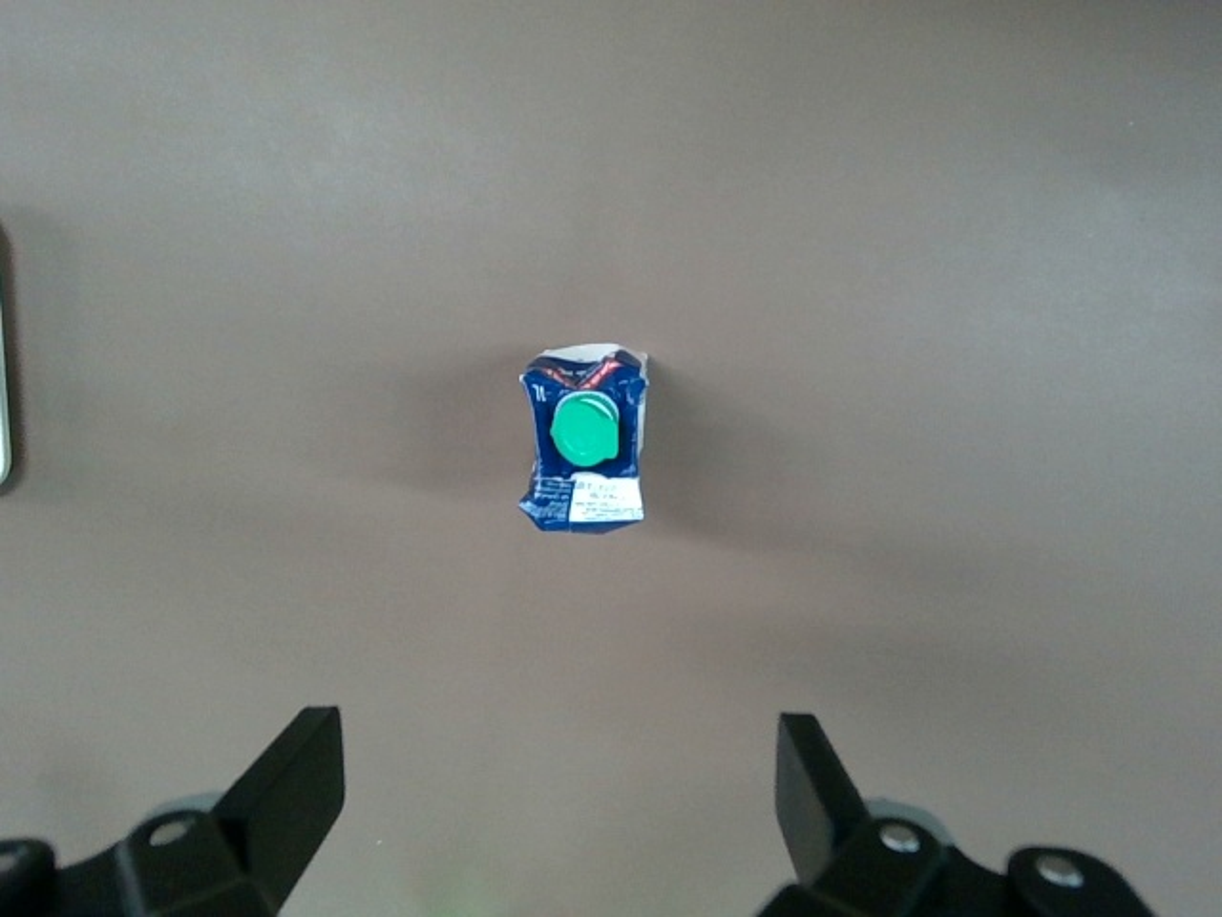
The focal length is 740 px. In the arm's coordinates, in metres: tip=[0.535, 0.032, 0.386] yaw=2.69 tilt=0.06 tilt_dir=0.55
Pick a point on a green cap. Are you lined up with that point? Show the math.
Green cap: at (583, 425)
Where the gripper would land: (602, 521)
Error right in the picture: about -0.008 m
Error up in the picture: about 0.046 m
Picture right, in the arm's axes = (cos(yaw), sin(yaw)) = (cos(2.69), sin(2.69)) = (-0.900, 0.436)
Picture up, in the arm's axes = (-sin(yaw), cos(yaw)) = (-0.436, -0.900)
Move = error right * picture right + error up * picture up = -0.008 * (-0.900, 0.436) + 0.046 * (-0.436, -0.900) = (-0.013, -0.045) m
New position = tip + move = (0.535, 0.032) + (-0.013, -0.045) = (0.522, -0.013) m
Length of the move = sqrt((-0.013)^2 + (-0.045)^2) = 0.047 m
Lined up (within 0.02 m)? 0.047 >= 0.02, so no
